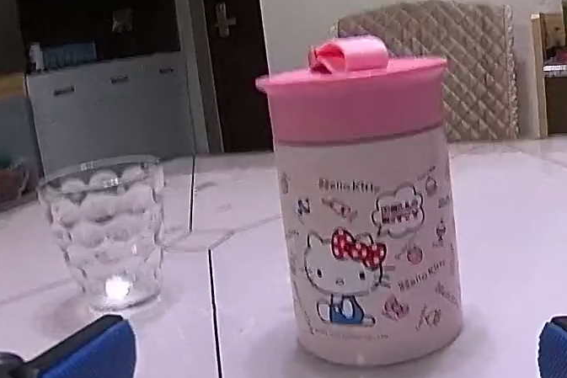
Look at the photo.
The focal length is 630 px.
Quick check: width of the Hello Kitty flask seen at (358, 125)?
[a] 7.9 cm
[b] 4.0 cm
a
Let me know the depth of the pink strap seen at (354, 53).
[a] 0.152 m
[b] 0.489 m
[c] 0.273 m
c
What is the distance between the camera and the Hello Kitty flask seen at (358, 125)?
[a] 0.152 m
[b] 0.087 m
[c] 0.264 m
c
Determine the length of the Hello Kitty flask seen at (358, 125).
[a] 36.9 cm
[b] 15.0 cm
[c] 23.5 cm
b
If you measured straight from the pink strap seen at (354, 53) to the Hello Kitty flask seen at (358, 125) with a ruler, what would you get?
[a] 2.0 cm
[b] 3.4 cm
b
